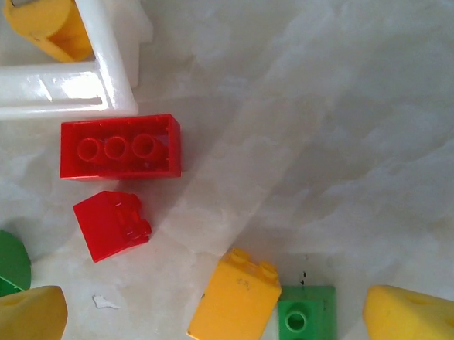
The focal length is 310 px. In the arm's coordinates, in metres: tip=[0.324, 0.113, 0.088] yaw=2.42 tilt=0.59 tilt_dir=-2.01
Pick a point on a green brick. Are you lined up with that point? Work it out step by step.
Green brick: pixel (306, 330)
Spot straight below the gripper: (233, 274)
Gap right in the picture ≈ 0.032 m
Gap up in the picture ≈ -0.024 m
Picture right, in the arm's axes = (cos(yaw), sin(yaw)) = (cos(2.42), sin(2.42)) = (-0.751, 0.661)
Picture up, in the arm's axes = (-sin(yaw), cos(yaw)) = (-0.661, -0.751)
Move = gap right · picture right + gap up · picture up = 0.032 · (-0.751, 0.661) + (-0.024) · (-0.661, -0.751) = (-0.008, 0.039) m
Goal = tip + move = (0.324, 0.113) + (-0.008, 0.039) = (0.316, 0.152) m
Length of the move = √((-0.008)² + 0.039²) = 0.040 m
Lined up (within 0.02 m)? 0.040 ≥ 0.02, so no
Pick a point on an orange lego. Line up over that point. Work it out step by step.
Orange lego: pixel (233, 314)
Spot straight below the gripper: (233, 274)
Gap right in the picture ≈ 0.000 m
Gap up in the picture ≈ -0.018 m
Picture right, in the arm's axes = (cos(yaw), sin(yaw)) = (cos(2.42), sin(2.42)) = (-0.751, 0.661)
Picture up, in the arm's axes = (-sin(yaw), cos(yaw)) = (-0.661, -0.751)
Move = gap right · picture right + gap up · picture up = 0.000 · (-0.751, 0.661) + (-0.018) · (-0.661, -0.751) = (0.012, 0.014) m
Goal = tip + move = (0.324, 0.113) + (0.012, 0.014) = (0.336, 0.127) m
Length of the move = √(0.012² + 0.014²) = 0.018 m
Already lined up (within 0.02 m)? 0.018 < 0.02, so yes
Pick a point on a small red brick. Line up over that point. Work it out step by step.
Small red brick: pixel (112, 225)
Spot straight below the gripper: (233, 274)
Gap right in the picture ≈ -0.060 m
Gap up in the picture ≈ 0.023 m
Picture right, in the arm's axes = (cos(yaw), sin(yaw)) = (cos(2.42), sin(2.42)) = (-0.751, 0.661)
Picture up, in the arm's axes = (-sin(yaw), cos(yaw)) = (-0.661, -0.751)
Move = gap right · picture right + gap up · picture up = -0.060 · (-0.751, 0.661) + 0.023 · (-0.661, -0.751) = (0.030, -0.057) m
Goal = tip + move = (0.324, 0.113) + (0.030, -0.057) = (0.354, 0.056) m
Length of the move = √(0.030² + (-0.057)²) = 0.064 m
Already lined up (within 0.02 m)? 0.064 ≥ 0.02, so no
